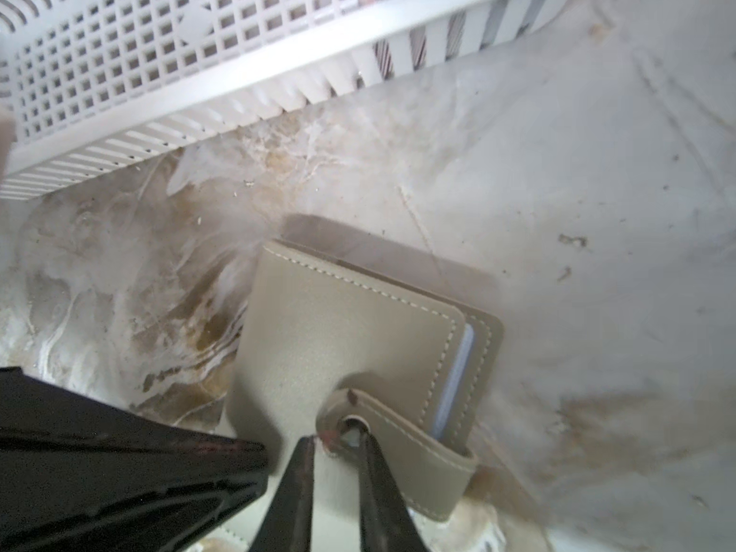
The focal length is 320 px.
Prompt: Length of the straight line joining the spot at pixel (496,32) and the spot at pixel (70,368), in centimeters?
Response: 22.4 cm

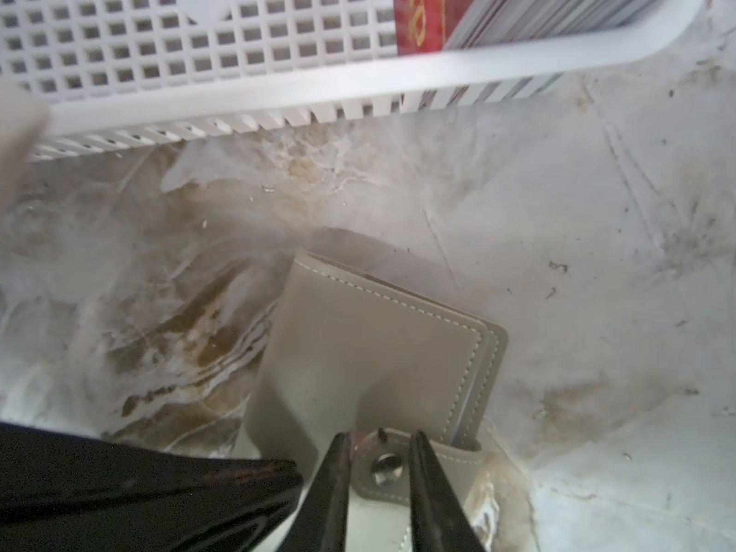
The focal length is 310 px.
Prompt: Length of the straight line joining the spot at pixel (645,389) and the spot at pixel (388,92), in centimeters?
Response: 13.6 cm

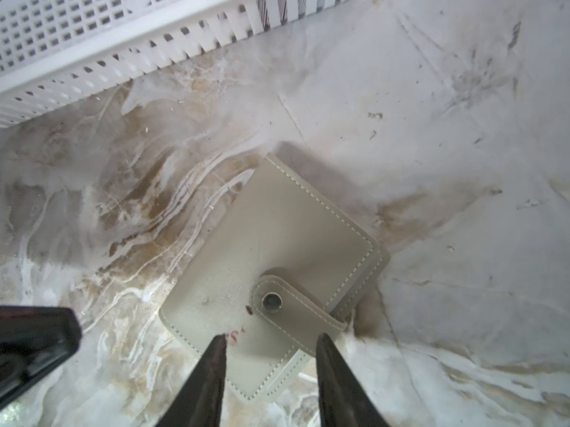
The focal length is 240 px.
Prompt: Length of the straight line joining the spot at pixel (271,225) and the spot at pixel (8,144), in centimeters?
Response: 19.7 cm

